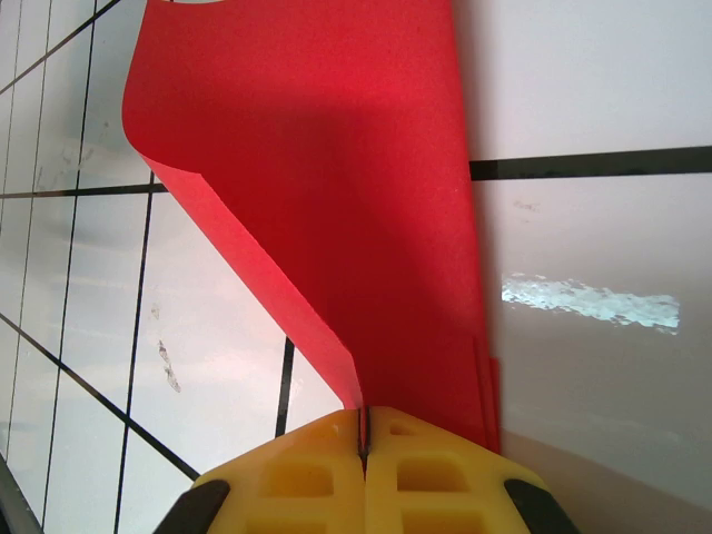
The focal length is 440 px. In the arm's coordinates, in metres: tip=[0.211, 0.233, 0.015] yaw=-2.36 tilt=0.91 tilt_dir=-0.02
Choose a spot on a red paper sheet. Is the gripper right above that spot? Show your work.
Red paper sheet: at (300, 125)
Spot straight below the gripper: (385, 428)
Offset right in the image: about -0.009 m
Offset up in the image: about 0.068 m
Image right, in the arm's axes = (cos(yaw), sin(yaw)) = (cos(-2.36), sin(-2.36)) = (-0.710, -0.704)
Image up, in the arm's axes = (-sin(yaw), cos(yaw)) = (0.704, -0.710)
Move = offset right * image right + offset up * image up = -0.009 * (-0.710, -0.704) + 0.068 * (0.704, -0.710) = (0.054, -0.042) m
Target = tip + move = (0.211, 0.233) + (0.054, -0.042) = (0.265, 0.191) m
Length of the move = sqrt(0.054^2 + (-0.042)^2) = 0.068 m
Lined up (within 0.02 m)? 0.068 >= 0.02, so no
